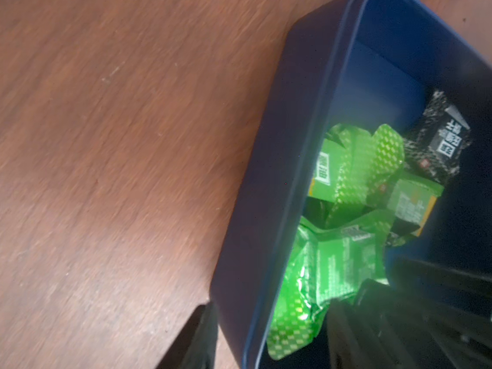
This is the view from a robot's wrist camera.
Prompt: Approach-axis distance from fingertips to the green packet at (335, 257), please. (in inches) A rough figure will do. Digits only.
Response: 2

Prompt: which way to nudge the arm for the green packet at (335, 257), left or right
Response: right

